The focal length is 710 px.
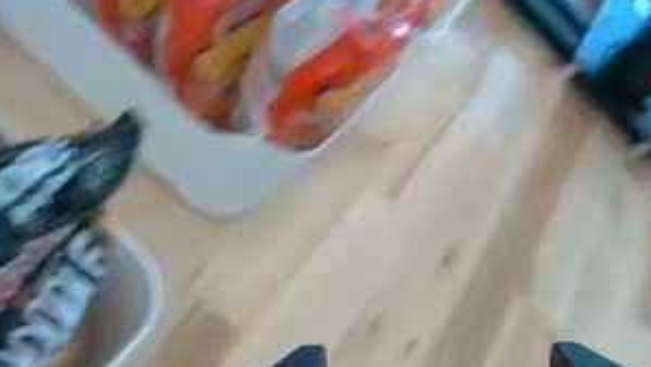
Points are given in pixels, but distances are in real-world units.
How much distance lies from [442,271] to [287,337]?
0.443ft

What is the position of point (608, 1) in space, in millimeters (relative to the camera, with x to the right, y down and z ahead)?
(317, -203, 792)

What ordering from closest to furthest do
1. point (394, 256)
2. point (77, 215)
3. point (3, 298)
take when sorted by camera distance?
point (3, 298) < point (77, 215) < point (394, 256)

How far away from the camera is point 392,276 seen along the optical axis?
0.440 m

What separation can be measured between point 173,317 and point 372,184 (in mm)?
178

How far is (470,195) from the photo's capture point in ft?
1.722

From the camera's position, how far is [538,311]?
0.499 metres

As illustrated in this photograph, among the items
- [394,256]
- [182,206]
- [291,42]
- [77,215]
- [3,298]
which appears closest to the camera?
[3,298]

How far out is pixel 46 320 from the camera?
22.7cm

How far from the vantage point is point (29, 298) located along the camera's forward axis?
0.227 meters

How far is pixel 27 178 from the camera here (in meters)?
0.221

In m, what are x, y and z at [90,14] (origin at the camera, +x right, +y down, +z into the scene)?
(-0.108, -0.077, 0.343)

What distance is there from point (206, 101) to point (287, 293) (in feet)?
0.378

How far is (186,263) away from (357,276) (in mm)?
108

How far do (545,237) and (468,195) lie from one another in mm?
80

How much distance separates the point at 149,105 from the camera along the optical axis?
35.5 centimetres

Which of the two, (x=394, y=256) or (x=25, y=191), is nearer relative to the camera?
(x=25, y=191)

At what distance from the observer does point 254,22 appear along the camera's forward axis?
0.352 meters

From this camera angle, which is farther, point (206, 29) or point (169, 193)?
point (169, 193)

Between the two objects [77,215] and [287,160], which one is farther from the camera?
[287,160]

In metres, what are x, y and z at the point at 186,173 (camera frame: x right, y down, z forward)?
(-0.071, -0.004, 0.371)

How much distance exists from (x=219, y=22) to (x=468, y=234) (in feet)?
0.830

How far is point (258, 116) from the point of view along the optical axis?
0.330m
